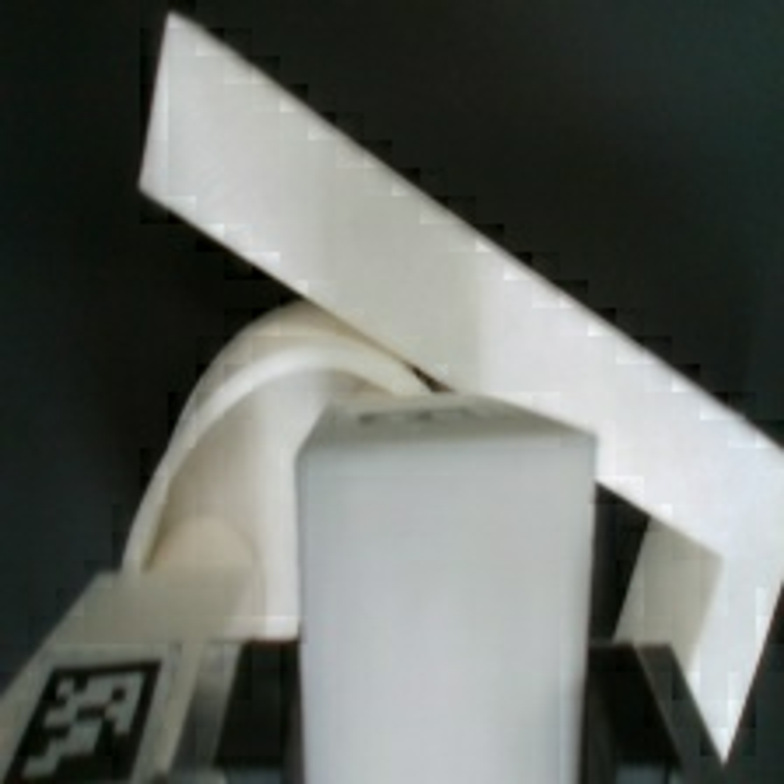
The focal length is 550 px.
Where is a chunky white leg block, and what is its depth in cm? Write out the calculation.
Position in the image: (446, 540)
Endpoints: (306, 589), (589, 589)
Size in pixels = 589 - 306 = 283 px
Physical size ≈ 3.7 cm
Distance from the camera = focal length * physical size / size in pixels = 550 * 3.7 / 283 = 7.2 cm
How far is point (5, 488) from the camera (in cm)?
14.8
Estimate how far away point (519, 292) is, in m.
0.127
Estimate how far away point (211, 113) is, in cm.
11.1
